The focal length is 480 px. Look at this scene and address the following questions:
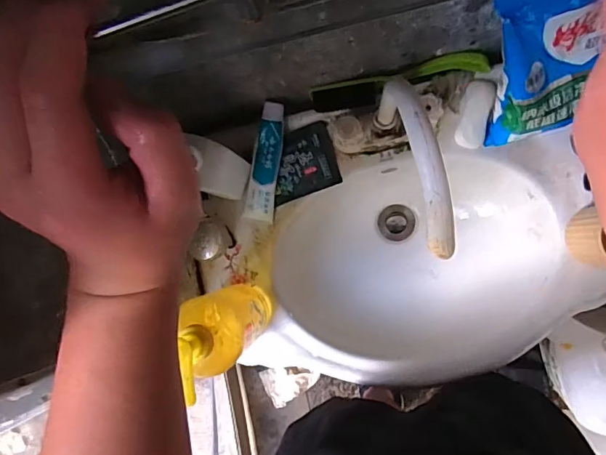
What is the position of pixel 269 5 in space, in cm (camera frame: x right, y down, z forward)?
(-1.4, -9.5, 20.7)

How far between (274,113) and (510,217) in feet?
1.20

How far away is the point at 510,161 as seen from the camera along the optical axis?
654 millimetres

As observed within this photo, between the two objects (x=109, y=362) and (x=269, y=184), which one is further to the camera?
(x=269, y=184)

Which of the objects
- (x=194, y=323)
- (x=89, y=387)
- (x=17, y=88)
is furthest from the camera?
(x=194, y=323)

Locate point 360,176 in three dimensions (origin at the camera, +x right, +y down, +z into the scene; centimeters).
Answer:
(9.0, -8.0, 76.1)

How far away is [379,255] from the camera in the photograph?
2.581 feet

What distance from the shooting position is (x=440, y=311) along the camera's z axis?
753mm

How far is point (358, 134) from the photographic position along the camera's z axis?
24.09 inches

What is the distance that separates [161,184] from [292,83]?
0.44 m

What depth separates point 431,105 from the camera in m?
0.60

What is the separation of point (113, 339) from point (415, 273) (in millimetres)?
579

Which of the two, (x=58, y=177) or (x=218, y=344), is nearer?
(x=58, y=177)

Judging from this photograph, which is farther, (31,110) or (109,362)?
(109,362)

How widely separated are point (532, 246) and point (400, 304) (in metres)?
0.22

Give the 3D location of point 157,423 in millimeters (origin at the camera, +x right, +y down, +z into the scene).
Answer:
(-82, 110, 270)

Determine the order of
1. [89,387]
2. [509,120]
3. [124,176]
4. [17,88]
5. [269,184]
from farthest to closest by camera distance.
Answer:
[269,184], [509,120], [89,387], [124,176], [17,88]

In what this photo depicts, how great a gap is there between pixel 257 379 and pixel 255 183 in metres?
0.87

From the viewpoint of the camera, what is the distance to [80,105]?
190mm

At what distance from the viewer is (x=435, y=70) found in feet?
2.08

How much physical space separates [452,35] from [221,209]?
14.96 inches

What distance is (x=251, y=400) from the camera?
1.39 meters

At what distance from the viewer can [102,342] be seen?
260 mm
